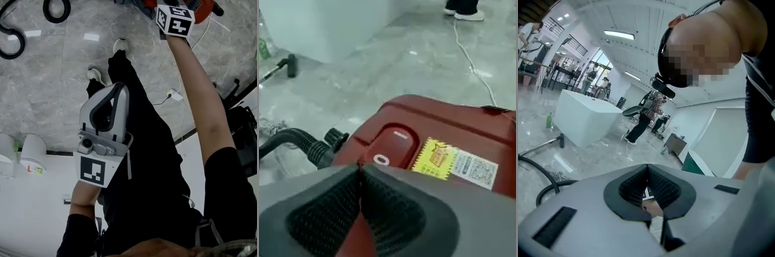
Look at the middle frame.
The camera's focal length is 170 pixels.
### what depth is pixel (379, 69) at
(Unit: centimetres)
Depth: 86.5 centimetres.

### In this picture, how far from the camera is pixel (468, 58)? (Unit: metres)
Around 0.875 metres.

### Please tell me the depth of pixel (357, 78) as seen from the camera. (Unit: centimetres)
I'd estimate 83.9 centimetres.

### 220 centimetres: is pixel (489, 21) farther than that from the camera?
Nope.

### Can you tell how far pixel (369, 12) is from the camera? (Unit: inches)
Pixel (369, 12) sits about 37.3 inches away.

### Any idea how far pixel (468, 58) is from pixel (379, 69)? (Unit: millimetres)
The distance is about 507 millimetres.

